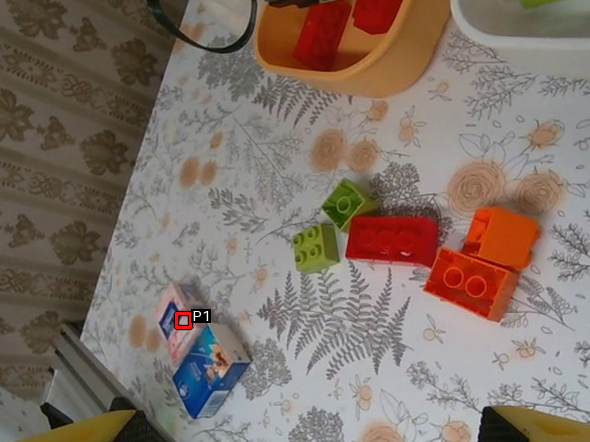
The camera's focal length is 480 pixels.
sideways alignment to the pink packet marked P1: 12.5 cm left
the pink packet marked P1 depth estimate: 47.1 cm
